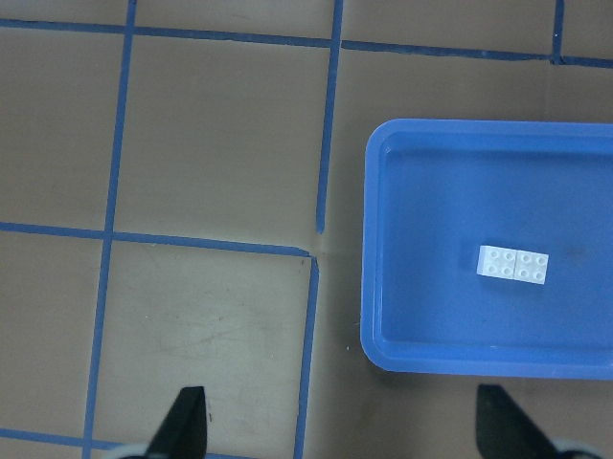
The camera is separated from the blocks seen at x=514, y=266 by 19 in.
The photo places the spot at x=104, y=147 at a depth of 20 in.
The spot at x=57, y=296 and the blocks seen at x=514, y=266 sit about 20 in from each other.
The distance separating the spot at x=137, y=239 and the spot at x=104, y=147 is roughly 4 in.
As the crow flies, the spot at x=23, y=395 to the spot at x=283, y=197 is 15 in.
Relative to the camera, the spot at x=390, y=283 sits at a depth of 20 in.
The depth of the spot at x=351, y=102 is 20 in.
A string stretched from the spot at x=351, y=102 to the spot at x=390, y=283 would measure 8 in.
